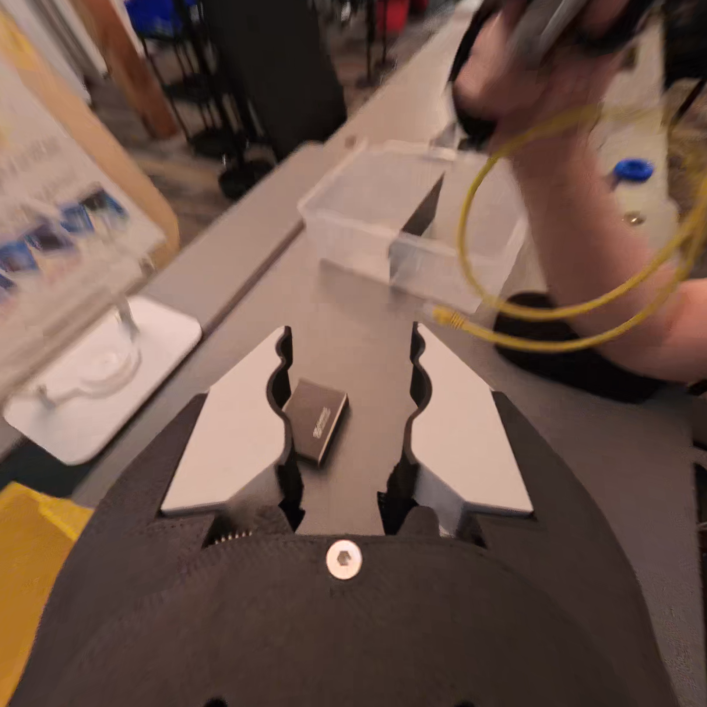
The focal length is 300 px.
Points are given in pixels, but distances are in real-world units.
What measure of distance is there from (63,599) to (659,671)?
0.09 m

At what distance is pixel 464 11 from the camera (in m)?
1.30

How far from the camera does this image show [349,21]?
12.017 feet

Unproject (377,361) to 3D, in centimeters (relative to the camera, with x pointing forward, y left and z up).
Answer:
(39.1, -3.2, -1.1)

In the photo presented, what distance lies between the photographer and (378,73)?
288.7 cm

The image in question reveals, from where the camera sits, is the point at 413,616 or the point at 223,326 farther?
the point at 223,326

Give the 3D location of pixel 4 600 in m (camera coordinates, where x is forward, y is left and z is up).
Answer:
(0.253, 0.297, -0.211)

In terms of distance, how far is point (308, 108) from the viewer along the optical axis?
0.89 m

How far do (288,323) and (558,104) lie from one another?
1.161 feet

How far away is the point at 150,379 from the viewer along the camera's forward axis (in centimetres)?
39.4

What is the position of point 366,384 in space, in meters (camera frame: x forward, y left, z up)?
(0.374, -0.016, -0.040)

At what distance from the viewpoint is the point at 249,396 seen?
0.09m

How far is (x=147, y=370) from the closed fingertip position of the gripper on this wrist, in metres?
0.38

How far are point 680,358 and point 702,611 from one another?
0.735ft

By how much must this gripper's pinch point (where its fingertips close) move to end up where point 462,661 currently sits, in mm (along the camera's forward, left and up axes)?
(-113, -15, -56)

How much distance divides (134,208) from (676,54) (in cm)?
223.7

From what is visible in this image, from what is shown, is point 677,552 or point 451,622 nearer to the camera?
point 451,622

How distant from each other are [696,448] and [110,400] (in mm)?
806

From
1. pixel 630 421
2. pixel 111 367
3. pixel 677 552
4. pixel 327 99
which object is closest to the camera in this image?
pixel 677 552

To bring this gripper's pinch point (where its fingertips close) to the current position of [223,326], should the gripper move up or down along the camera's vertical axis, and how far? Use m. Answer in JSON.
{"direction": "up", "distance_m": 0.025}

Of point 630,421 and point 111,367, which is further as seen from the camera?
point 111,367

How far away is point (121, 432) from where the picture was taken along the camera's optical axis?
1.187 feet

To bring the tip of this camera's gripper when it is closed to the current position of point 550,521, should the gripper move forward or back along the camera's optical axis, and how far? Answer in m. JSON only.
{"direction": "back", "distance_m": 0.094}

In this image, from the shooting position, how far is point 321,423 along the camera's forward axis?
1.057ft

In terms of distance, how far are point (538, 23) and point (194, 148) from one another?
2.71 metres

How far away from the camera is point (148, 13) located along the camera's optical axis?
5.122ft

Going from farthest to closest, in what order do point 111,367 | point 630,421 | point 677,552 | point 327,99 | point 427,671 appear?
point 327,99, point 111,367, point 630,421, point 677,552, point 427,671
